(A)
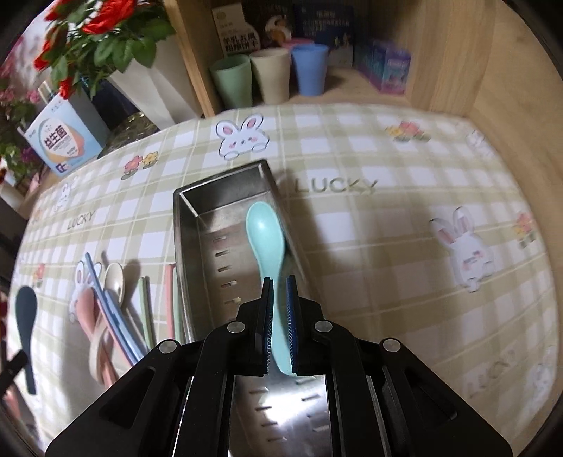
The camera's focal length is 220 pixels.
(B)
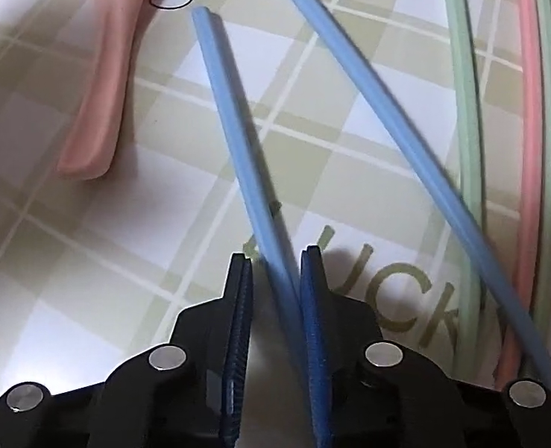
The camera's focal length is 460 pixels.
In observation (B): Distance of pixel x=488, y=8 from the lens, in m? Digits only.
0.164

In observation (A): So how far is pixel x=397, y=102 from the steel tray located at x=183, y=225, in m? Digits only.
0.466

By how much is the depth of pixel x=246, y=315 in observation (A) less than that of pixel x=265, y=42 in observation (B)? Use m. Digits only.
0.074

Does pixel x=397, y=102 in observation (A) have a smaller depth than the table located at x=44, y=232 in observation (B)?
No.

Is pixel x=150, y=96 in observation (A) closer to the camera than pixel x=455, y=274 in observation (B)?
No.

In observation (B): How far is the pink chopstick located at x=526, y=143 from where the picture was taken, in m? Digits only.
0.140

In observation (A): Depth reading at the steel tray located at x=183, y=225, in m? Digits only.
0.182

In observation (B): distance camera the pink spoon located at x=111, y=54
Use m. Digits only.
0.161

